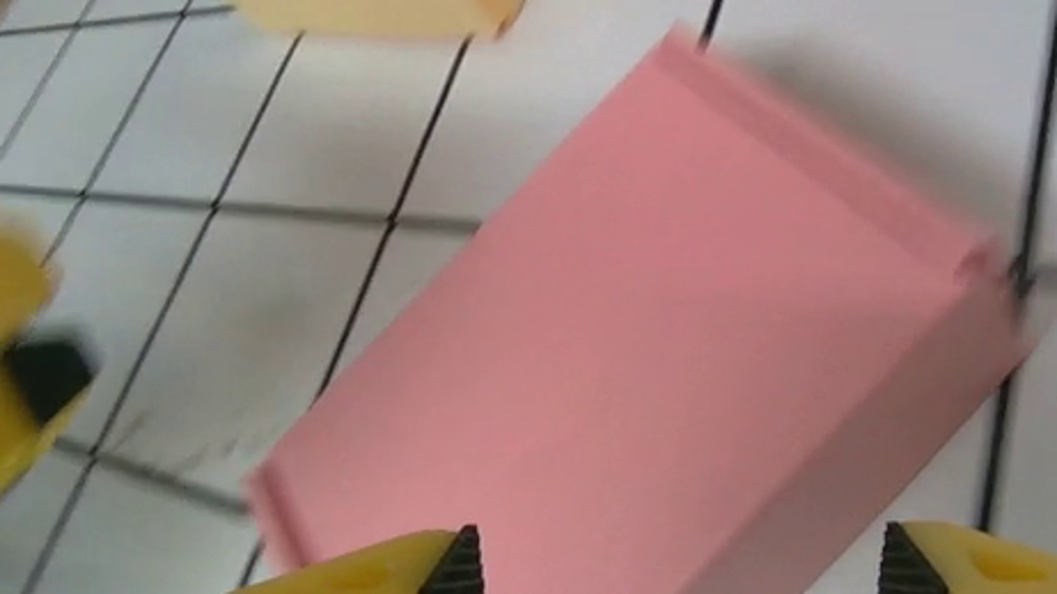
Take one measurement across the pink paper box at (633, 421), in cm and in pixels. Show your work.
Actual span: about 10.9 cm
Edge pixels: (459, 255), (806, 586)
Span in pixels = sqrt((806 - 459)^2 + (586 - 255)^2) = 480 px
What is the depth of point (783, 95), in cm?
25.2
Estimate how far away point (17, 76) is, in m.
0.498
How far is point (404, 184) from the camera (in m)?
0.309
